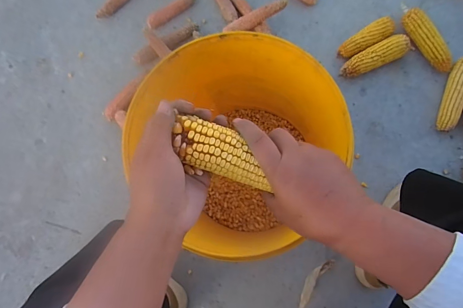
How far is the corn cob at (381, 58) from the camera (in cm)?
75.7
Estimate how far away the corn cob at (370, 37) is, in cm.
77.0
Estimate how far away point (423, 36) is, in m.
0.739
